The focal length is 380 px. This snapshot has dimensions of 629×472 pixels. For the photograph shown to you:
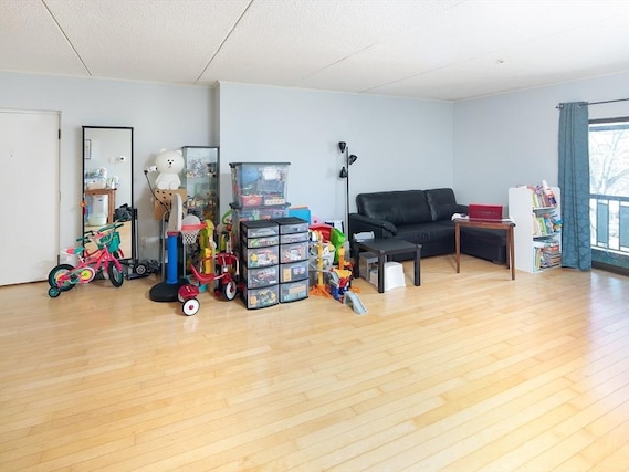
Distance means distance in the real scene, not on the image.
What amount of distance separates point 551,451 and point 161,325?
2802 mm

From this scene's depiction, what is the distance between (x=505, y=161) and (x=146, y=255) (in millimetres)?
5210

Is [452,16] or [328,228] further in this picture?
[328,228]

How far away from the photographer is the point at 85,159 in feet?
14.1

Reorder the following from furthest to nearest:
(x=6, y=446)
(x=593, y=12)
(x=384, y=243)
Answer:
(x=384, y=243) → (x=593, y=12) → (x=6, y=446)

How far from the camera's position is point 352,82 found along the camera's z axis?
4784 mm

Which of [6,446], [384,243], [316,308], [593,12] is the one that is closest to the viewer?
[6,446]

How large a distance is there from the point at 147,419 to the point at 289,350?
105cm

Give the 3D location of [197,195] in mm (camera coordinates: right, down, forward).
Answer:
(-1430, -497, 4630)

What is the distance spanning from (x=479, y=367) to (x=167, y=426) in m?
1.94

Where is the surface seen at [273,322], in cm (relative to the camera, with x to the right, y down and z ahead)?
(-36, 75, 332)

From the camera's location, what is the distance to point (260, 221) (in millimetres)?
3859

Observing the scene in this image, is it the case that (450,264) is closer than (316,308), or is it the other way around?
(316,308)

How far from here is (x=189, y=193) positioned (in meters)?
4.59

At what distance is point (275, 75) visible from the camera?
14.3ft

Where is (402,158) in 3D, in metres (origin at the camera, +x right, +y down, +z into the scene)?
(1.39, -1.22, 6.07)

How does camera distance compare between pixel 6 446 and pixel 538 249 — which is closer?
pixel 6 446

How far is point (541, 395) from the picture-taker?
224cm

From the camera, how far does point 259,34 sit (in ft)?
9.91

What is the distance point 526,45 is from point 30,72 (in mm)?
4987

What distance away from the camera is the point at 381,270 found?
4.05 m

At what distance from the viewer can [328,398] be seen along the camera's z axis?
222 cm

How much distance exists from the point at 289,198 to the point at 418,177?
2.33m
